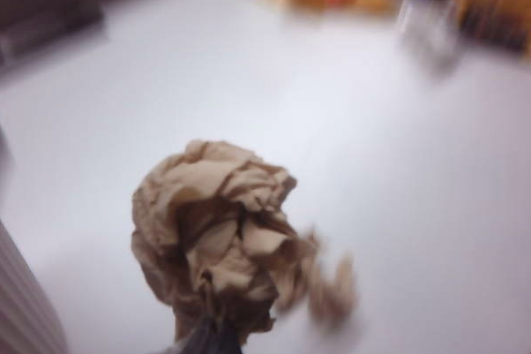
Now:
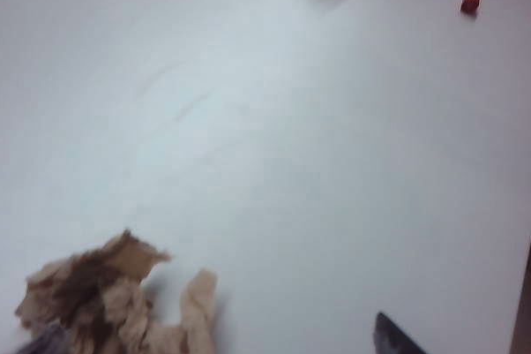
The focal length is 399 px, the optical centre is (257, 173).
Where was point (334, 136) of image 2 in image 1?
[431, 182]
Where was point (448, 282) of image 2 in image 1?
[506, 285]
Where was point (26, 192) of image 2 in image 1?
hidden
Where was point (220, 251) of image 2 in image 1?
[354, 247]
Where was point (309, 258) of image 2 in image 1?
[408, 258]
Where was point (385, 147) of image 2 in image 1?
[469, 192]
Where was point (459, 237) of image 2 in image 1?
[519, 258]
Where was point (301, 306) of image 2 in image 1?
[402, 284]
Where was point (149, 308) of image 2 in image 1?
[317, 270]
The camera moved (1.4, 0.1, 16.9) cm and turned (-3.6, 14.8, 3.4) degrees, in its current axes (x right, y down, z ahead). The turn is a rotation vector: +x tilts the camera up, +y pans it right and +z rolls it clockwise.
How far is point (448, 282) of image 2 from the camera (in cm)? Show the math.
Match in image 1: (506, 285)
Lens distortion: small
With the camera's turn undone = (506, 285) rotated by (3.6, -14.8, -3.4) degrees = (383, 237)
Parallax in x = 383 - 448 = -65 px
Pixels from centre = 383 - 257 = 126 px
Depth = (focal length · move right - pixels from centre · move ahead) / parallax = (399 · 1.4 - 126 · 16.9) / (-65) = (558.6 - 2129.4) / (-65) = -1570.8 / (-65) = 24.2 cm
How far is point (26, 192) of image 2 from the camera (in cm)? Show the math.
Match in image 1: hidden, so can't triangulate
Estimated depth ≈ 20.0 cm
